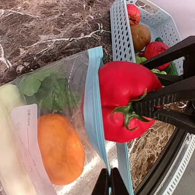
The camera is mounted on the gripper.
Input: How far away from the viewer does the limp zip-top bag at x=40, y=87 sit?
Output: Around 0.238 m
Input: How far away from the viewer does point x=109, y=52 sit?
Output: Around 0.318 m
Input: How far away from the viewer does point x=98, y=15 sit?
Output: Around 0.339 m
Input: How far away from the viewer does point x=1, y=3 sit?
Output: Around 0.229 m
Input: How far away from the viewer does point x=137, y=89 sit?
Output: Around 0.107 m
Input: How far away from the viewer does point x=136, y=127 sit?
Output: Around 0.122 m
